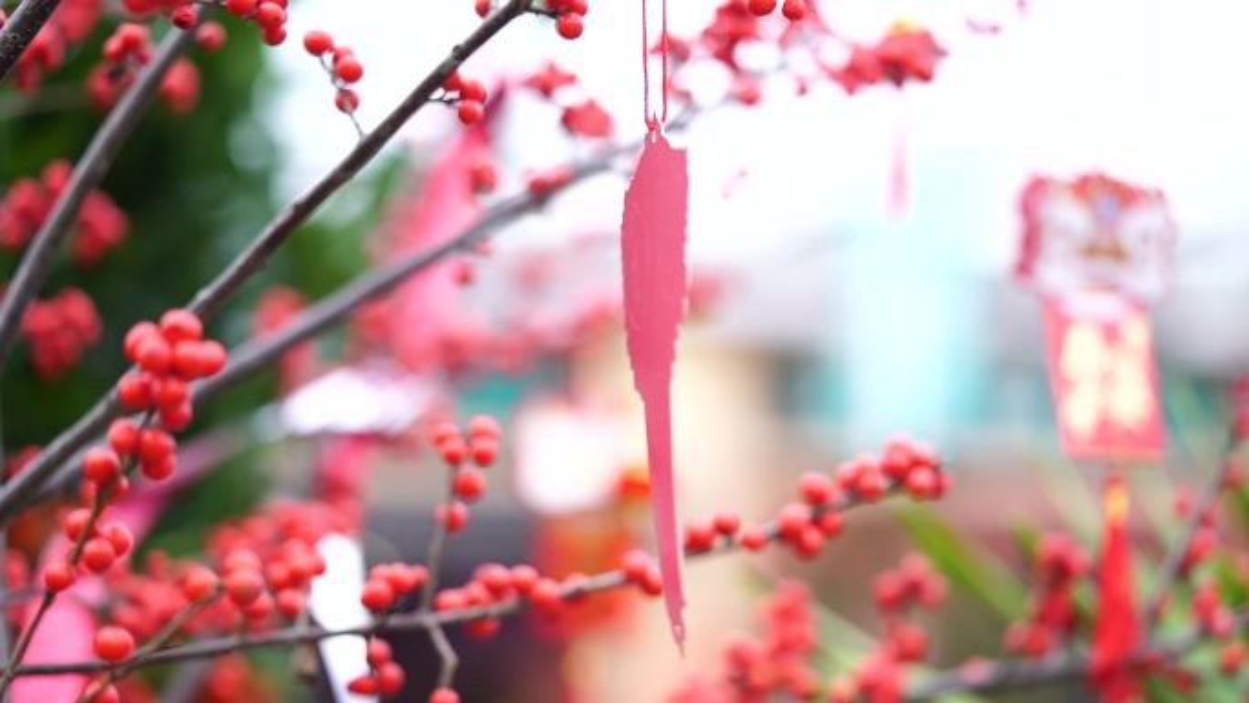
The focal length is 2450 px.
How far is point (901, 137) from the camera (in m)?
1.146
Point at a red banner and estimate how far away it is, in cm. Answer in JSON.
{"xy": [1105, 382], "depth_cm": 121.8}
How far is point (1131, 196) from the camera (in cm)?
124.4
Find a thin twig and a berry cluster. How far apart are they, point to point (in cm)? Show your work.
Thin twig: at (1187, 535), depth ≈ 125.2 cm
Berry cluster: at (828, 501), depth ≈ 92.7 cm
Difference in the image plane ≈ 21.5 cm
Depth difference = 125.2 - 92.7 = 32.5 cm
Straight-line distance = √(difference in the image plane² + depth difference²) = √(21.5² + 32.5²) = 39.0 cm
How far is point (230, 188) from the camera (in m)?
1.616
